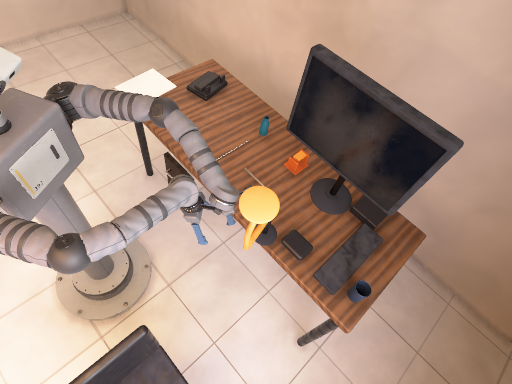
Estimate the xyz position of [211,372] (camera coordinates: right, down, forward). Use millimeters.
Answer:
(-249, 1010, 1764)

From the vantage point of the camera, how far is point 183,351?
1801 mm

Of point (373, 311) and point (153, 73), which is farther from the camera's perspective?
point (373, 311)

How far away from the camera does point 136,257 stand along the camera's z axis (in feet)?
6.598

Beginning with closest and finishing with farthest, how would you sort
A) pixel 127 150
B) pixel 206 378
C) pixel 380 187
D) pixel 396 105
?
pixel 396 105, pixel 380 187, pixel 206 378, pixel 127 150

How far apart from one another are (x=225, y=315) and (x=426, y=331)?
1318 mm

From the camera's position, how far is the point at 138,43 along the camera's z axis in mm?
3283

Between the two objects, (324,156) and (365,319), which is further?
(365,319)

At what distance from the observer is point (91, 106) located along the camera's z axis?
1.034m

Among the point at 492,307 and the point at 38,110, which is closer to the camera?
the point at 38,110

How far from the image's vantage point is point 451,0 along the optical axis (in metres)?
1.367

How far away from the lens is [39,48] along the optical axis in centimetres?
302.5

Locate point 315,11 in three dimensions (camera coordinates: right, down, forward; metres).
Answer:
(0.353, -1.070, 1.867)

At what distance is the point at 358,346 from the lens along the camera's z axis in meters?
1.951

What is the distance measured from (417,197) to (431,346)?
0.955 meters

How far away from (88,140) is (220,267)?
1.489m

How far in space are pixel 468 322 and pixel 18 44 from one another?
445.1cm

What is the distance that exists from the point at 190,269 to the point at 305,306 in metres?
0.785

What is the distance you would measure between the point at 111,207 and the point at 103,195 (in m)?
0.122

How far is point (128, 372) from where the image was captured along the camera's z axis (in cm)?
125.5

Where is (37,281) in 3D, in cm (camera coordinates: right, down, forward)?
(-131.3, 53.8, 189.4)

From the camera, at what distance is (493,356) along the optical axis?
2.035 metres

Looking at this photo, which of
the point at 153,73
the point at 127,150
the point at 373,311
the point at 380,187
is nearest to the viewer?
the point at 380,187
